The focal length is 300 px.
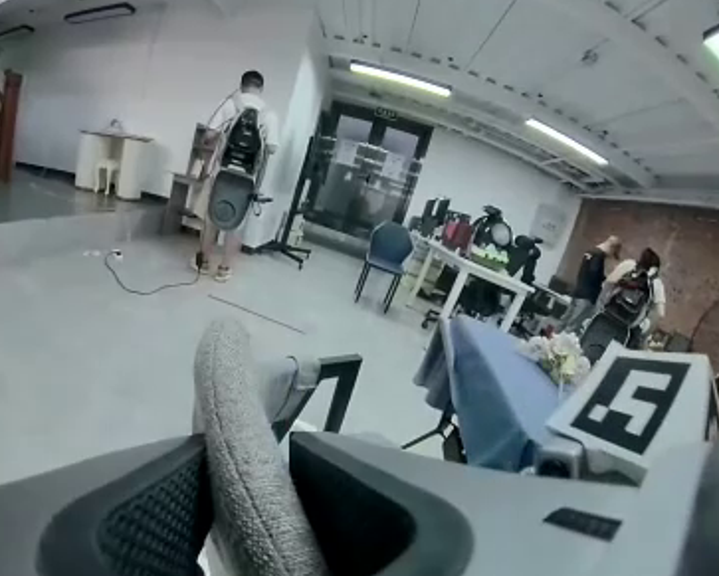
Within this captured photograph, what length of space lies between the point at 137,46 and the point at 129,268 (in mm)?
3291

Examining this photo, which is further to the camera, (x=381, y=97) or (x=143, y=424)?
(x=381, y=97)

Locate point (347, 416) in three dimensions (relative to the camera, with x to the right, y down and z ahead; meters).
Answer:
(-0.033, 0.606, 1.380)

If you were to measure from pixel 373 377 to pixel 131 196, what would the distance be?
10.534ft

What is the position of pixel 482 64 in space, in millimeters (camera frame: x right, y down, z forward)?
(1636, -2600, 3247)

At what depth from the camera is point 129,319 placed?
49.57 inches

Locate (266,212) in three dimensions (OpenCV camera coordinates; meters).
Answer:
(-1.058, -0.904, 3.361)

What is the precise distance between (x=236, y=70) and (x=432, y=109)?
3.21 metres

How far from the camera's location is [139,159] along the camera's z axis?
2.59 meters

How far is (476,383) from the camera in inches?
25.82

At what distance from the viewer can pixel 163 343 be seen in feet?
4.04

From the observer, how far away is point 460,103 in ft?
14.27

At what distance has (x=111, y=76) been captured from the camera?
2.57 m

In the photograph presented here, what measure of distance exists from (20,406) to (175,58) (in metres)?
4.00

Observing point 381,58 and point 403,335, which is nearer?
point 403,335

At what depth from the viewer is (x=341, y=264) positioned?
4545 mm

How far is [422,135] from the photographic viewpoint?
16.064ft

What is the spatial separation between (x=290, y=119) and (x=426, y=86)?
1681 mm

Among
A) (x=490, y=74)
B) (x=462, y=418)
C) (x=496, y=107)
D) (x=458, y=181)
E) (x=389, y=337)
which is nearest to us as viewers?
(x=462, y=418)

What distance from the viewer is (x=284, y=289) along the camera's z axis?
2.61m

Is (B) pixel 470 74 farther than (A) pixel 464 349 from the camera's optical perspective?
Yes

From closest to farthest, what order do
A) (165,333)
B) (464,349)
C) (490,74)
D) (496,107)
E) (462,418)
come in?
(462,418), (464,349), (165,333), (490,74), (496,107)

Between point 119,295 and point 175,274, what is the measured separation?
0.61 m
